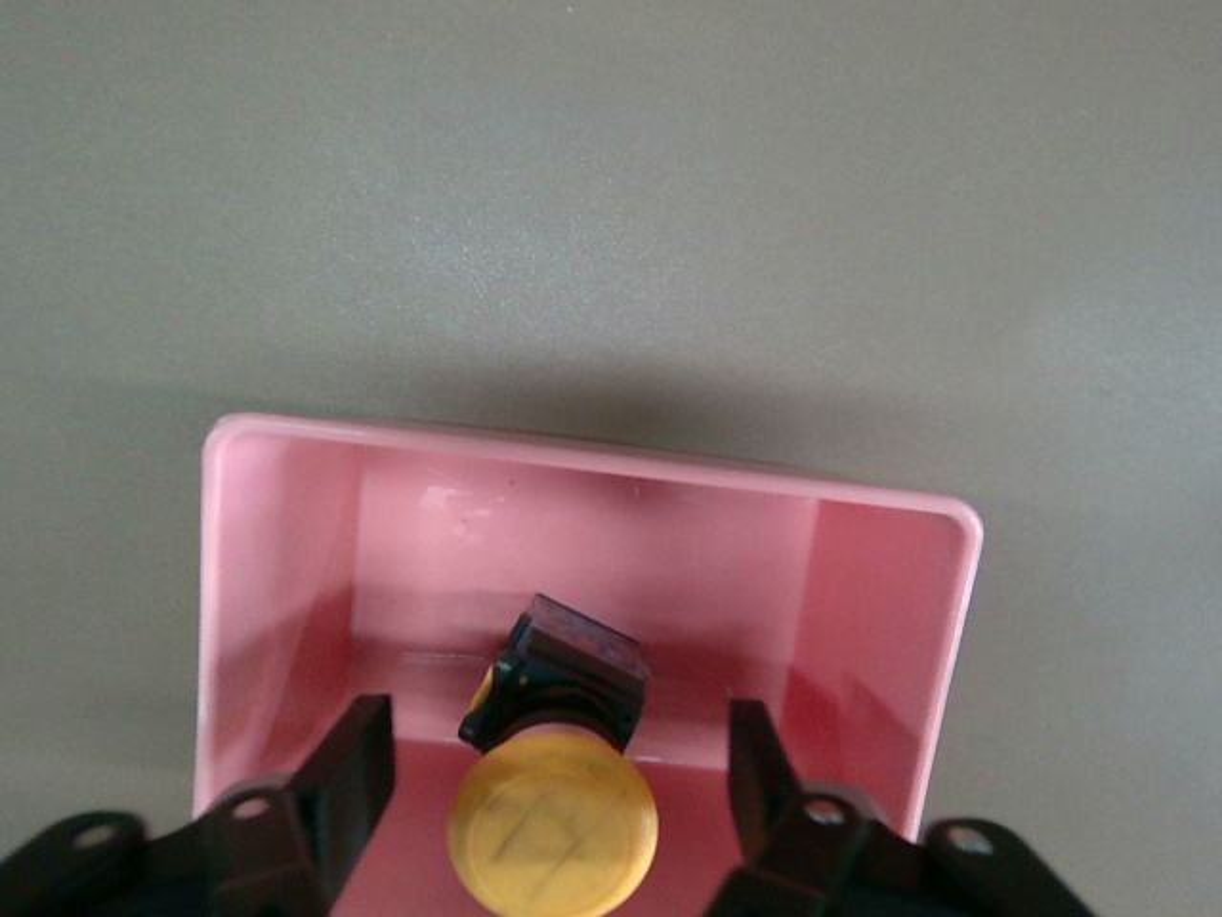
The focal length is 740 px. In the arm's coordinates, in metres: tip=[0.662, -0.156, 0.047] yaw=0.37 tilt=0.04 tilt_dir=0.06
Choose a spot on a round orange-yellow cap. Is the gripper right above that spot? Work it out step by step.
Round orange-yellow cap: at (556, 828)
Spot straight below the gripper: (567, 730)
Error right in the image ≈ -0.002 m
Error up in the image ≈ -0.002 m
Image right, in the arm's axes = (cos(yaw), sin(yaw)) = (cos(0.37), sin(0.37)) = (0.932, 0.362)
Image up, in the arm's axes = (-sin(yaw), cos(yaw)) = (-0.362, 0.932)
Move = error right × image right + error up × image up = -0.002 × (0.932, 0.362) + (-0.002) × (-0.362, 0.932) = (-0.001, -0.003) m
New position = tip + move = (0.662, -0.156) + (-0.001, -0.003) = (0.661, -0.159) m
Length of the move = √((-0.001)² + (-0.003)²) = 0.003 m
Lined up (within 0.02 m)? 0.003 < 0.02, so yes
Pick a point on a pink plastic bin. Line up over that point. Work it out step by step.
Pink plastic bin: at (289, 575)
Spot straight below the gripper: (567, 730)
Error right in the image ≈ -0.062 m
Error up in the image ≈ 0.034 m
Image right, in the arm's axes = (cos(yaw), sin(yaw)) = (cos(0.37), sin(0.37)) = (0.932, 0.362)
Image up, in the arm's axes = (-sin(yaw), cos(yaw)) = (-0.362, 0.932)
Move = error right × image right + error up × image up = -0.062 × (0.932, 0.362) + 0.034 × (-0.362, 0.932) = (-0.070, 0.009) m
New position = tip + move = (0.662, -0.156) + (-0.070, 0.009) = (0.592, -0.147) m
Length of the move = √((-0.070)² + 0.009²) = 0.071 m
Lined up already (within 0.02 m)? 0.071 ≥ 0.02, so no
